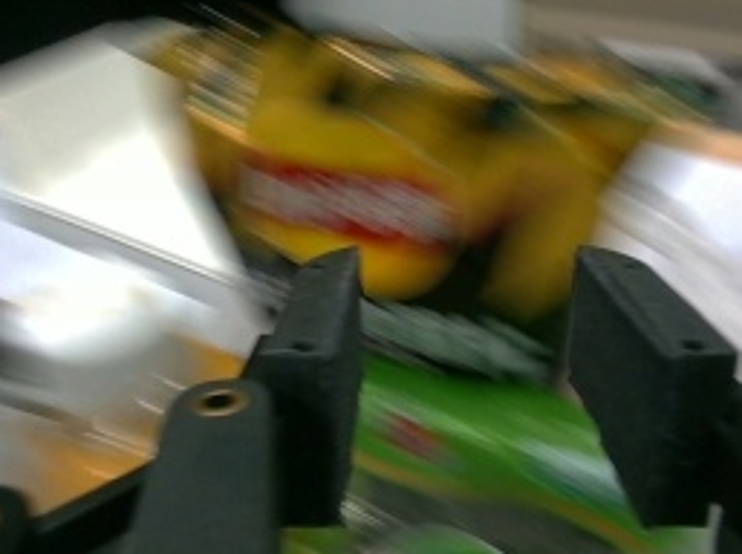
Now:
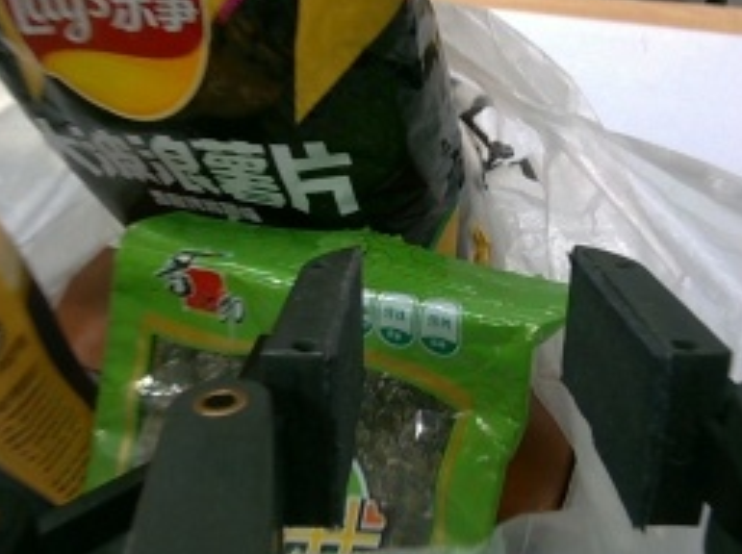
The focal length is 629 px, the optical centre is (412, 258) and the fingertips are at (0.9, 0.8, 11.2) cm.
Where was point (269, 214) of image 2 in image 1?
[454, 374]
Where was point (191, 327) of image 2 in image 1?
[413, 472]
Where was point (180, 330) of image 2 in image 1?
[407, 475]
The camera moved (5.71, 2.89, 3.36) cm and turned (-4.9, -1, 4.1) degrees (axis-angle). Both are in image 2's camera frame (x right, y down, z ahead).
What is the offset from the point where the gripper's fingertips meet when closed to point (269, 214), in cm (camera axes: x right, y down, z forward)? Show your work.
Match in image 1: (454, 374)
Lens distortion: small
Corrected for the turn = (454, 374) rotated by (4.9, 1, -4.1) degrees = (471, 316)
Shift in x = 471 - 269 = 202 px
Pixels from centre = 471 - 412 = 59 px
Depth = (focal length * move right - pixels from centre * move ahead) / shift = (629 * 5.71 - 59 * 3.36) / 202 = (3591.59 - 198.24) / 202 = 3393.35 / 202 = 16.8 cm
Right of the camera = (x - centre x) * depth / focal length = (269 - 412) * 16.8 / 629 = -3.8 cm
Down from the camera = (y - centre y) * depth / focal length = (214 - 258) * 16.8 / 629 = -1.2 cm
Offset = (right, down, depth) - fingertips = (-3.8, -1.2, 16.8) - (0.9, 0.8, 11.2) = (-4.7, -2.0, 5.6) cm
Between the fingers? no
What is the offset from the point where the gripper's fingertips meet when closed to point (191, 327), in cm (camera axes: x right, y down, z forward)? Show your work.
Match in image 1: (413, 472)
Lens distortion: small
Corrected for the turn = (413, 472) rotated by (4.9, 1, -4.1) degrees = (437, 413)
Shift in x = 437 - 191 = 246 px
Pixels from centre = 437 - 412 = 25 px
Depth = (focal length * move right - pixels from centre * move ahead) / shift = (629 * 5.71 - 25 * 3.36) / 246 = (3591.59 - 84) / 246 = 3507.59 / 246 = 14.3 cm
Right of the camera = (x - centre x) * depth / focal length = (191 - 412) * 14.3 / 629 = -5.0 cm
Down from the camera = (y - centre y) * depth / focal length = (327 - 258) * 14.3 / 629 = 1.6 cm
Offset = (right, down, depth) - fingertips = (-5.0, 1.6, 14.3) - (0.9, 0.8, 11.2) = (-5.9, 0.8, 3.1) cm
Between the fingers? no
